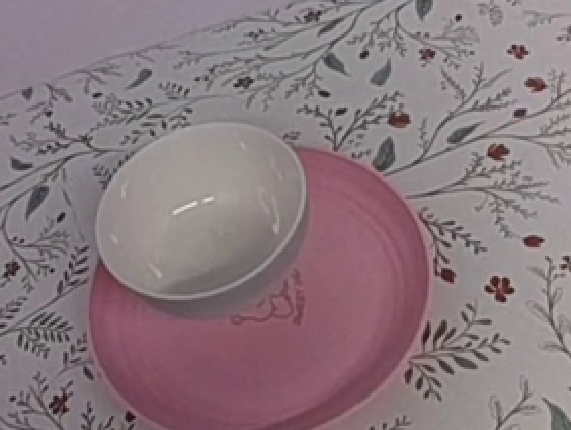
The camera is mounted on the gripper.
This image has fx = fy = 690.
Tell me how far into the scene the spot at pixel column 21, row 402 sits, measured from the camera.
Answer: 15 in
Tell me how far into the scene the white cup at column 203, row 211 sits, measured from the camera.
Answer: 16 in
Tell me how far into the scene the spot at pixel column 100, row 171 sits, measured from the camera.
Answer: 19 in
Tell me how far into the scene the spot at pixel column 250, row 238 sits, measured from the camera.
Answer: 16 in
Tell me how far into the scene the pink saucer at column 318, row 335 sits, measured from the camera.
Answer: 15 in
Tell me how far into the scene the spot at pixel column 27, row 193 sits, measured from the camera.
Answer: 19 in
